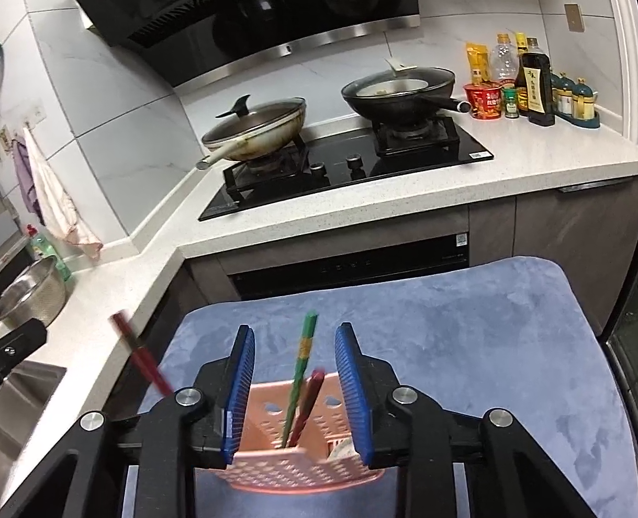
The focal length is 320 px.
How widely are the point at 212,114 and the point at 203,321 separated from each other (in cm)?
87.7

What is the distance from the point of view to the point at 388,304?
0.493 m

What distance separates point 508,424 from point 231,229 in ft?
2.339

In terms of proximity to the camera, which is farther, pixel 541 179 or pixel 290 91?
pixel 290 91

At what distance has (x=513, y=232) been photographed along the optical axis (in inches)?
26.29

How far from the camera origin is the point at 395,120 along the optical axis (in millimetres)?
776

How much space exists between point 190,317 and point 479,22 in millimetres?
1279

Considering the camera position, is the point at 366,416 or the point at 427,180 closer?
the point at 366,416

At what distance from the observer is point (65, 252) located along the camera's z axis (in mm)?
804

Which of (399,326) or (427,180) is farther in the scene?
(427,180)

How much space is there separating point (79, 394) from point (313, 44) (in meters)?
1.128

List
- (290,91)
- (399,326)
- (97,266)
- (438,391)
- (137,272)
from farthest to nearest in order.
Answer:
(290,91) → (97,266) → (137,272) → (399,326) → (438,391)

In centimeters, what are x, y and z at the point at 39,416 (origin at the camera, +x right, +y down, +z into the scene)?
(-50.2, 29.5, 37.2)

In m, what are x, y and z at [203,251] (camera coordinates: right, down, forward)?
(-0.276, -0.018, 0.744)

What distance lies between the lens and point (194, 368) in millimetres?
491

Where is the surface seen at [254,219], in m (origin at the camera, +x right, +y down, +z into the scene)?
(-0.148, -0.091, 0.734)

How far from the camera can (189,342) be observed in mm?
542

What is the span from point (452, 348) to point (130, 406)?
1.886 ft

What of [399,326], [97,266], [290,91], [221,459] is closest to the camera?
[221,459]

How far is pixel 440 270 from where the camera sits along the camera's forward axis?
0.751 meters

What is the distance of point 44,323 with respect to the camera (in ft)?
1.993

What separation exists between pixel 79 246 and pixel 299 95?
878mm

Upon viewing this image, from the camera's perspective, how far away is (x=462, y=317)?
0.429 m
